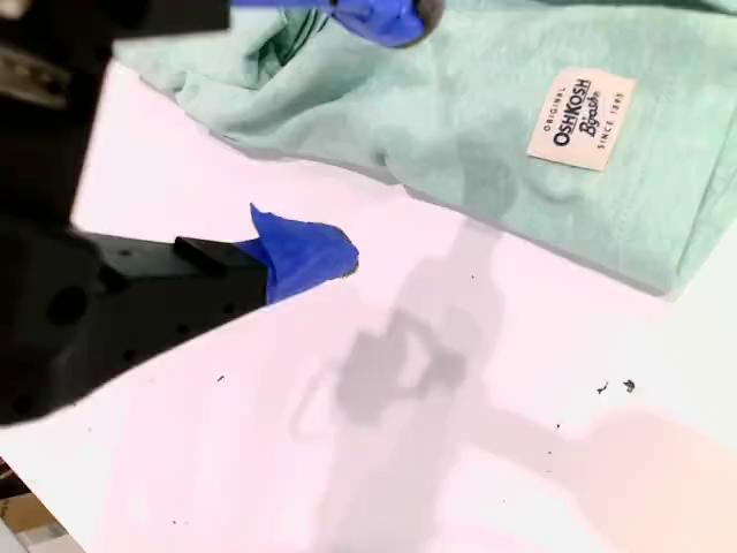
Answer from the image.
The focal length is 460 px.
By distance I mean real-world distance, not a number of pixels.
[request] Can you estimate how far the spot at pixel (x=674, y=294) is from the spot at pixel (x=594, y=509)?
[reply] About 0.076 m apart.
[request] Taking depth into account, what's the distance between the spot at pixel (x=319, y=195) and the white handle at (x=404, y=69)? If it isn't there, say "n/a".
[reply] n/a
[request] Point to the white desk, then give the depth in m. If it isn't there, say "n/a".
[reply] (x=347, y=462), 0.197 m
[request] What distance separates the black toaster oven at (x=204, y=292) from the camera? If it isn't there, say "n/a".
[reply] n/a
[request] Point to the tshirt, then give the depth in m. If it isn't there, say "n/a".
[reply] (x=484, y=127), 0.169 m
